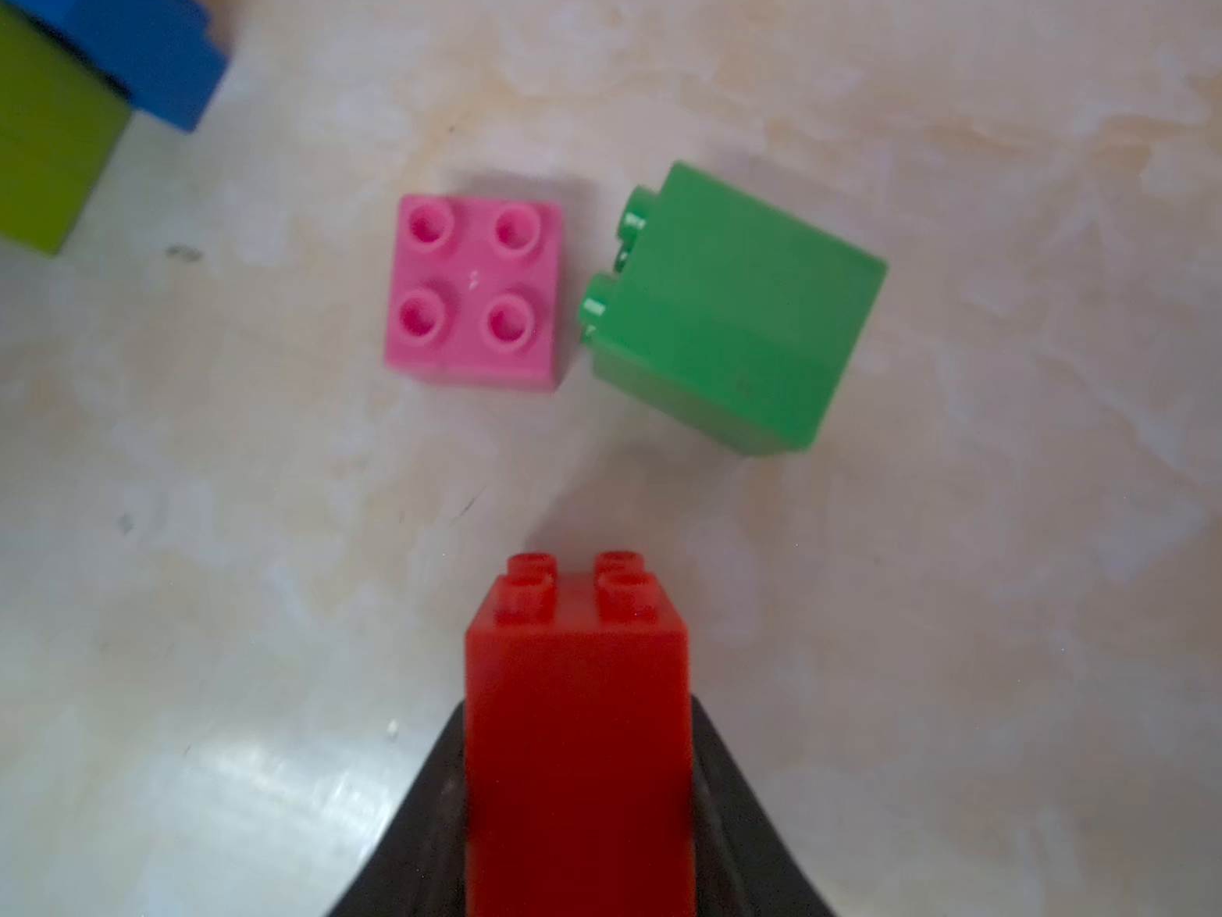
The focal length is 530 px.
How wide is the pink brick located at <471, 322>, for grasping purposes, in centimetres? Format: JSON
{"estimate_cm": 3.1}
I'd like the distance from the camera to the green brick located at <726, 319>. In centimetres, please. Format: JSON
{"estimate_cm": 8.5}
